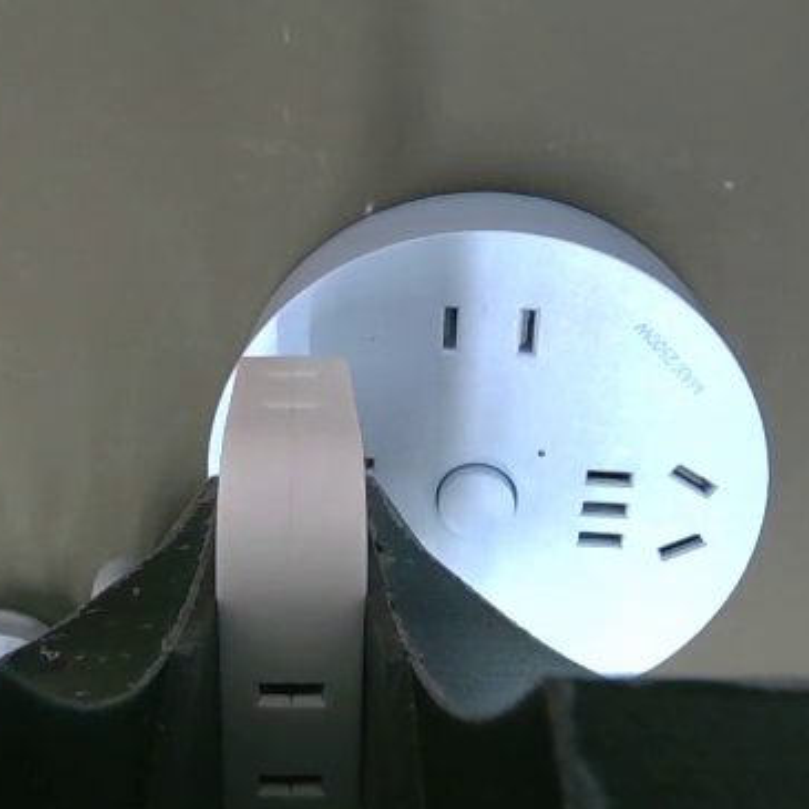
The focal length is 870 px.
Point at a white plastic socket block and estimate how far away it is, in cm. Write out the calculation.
Position in the image: (289, 537)
Edges: (220, 622), (362, 622)
Size in pixels = 362 − 220 = 142 px
Actual size ≈ 1.5 cm
Depth = focal length × actual size ÷ size in pixels = 870 × 1.5 ÷ 142 = 9.2 cm
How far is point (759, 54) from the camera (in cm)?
14.8
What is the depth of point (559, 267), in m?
0.131
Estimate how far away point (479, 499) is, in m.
0.147
